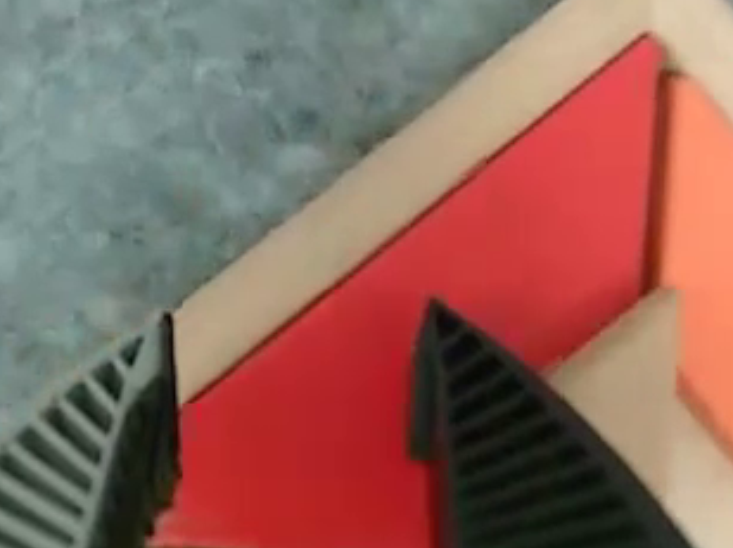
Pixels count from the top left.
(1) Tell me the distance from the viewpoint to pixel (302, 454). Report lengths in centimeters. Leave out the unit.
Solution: 13.2
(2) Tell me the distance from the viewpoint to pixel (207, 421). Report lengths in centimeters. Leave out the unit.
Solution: 13.2
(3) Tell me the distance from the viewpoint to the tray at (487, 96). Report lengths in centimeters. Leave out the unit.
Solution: 13.5
